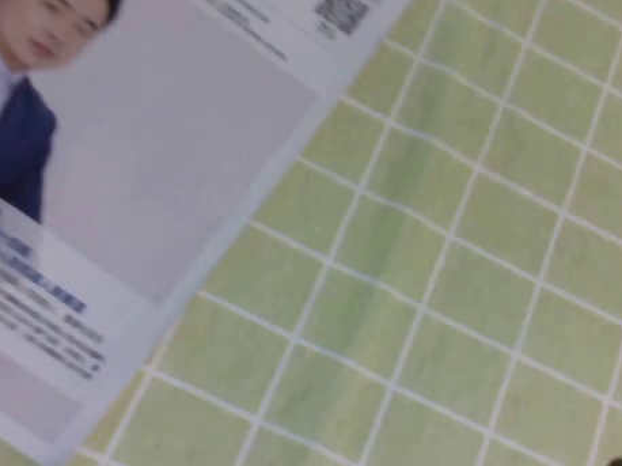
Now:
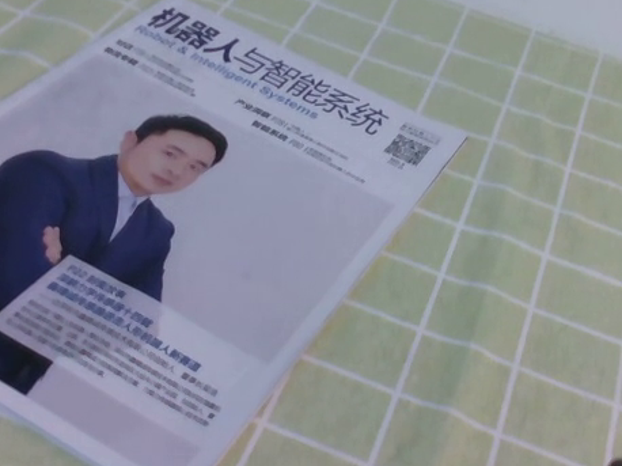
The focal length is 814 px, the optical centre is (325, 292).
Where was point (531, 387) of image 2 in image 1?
[434, 332]
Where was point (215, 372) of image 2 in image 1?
[100, 315]
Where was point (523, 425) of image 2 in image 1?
[418, 376]
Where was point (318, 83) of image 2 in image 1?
out of view
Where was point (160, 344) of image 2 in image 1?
[41, 278]
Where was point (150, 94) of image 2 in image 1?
out of view
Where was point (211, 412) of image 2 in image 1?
[95, 363]
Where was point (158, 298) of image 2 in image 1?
[37, 218]
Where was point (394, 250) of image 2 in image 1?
[311, 156]
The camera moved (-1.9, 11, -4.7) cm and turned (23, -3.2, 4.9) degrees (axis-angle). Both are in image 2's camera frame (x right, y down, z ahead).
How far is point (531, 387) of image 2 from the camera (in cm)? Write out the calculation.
Same point in image 1: (434, 332)
Lens distortion: small
Corrected for the turn = (434, 332) rotated by (-23, 3.2, -4.9) degrees = (514, 674)
Disparity in y = 674 - 387 = 287 px
Pixels from centre = 674 - 292 = 382 px
Depth = (focal length * move down - pixels from centre * move ahead) / disparity = (814 * 11 - 382 * (-4.7)) / 287 = (8954 - (-1795.4)) / 287 = 10749.4 / 287 = 37.5 cm
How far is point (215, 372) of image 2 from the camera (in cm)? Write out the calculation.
Same point in image 1: (100, 315)
Lens distortion: small
Corrected for the turn = (100, 315) rotated by (-23, 3.2, -4.9) degrees = (146, 682)
Disparity in y = 682 - 372 = 310 px
Pixels from centre = 682 - 292 = 390 px
Depth = (focal length * move down - pixels from centre * move ahead) / disparity = (814 * 11 - 390 * (-4.7)) / 310 = (8954 - (-1833)) / 310 = 10787 / 310 = 34.8 cm
